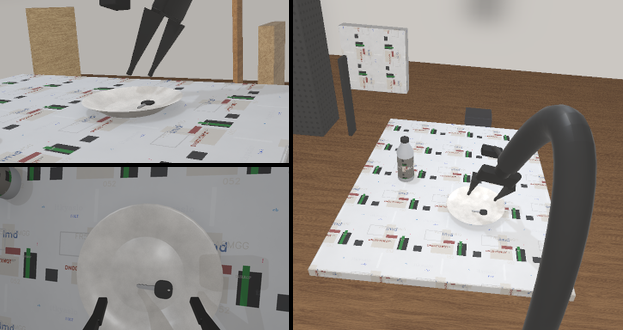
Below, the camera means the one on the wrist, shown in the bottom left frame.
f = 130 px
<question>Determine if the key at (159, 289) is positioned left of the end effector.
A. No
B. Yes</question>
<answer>A</answer>
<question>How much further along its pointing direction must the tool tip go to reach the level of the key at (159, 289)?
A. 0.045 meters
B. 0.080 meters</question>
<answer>A</answer>
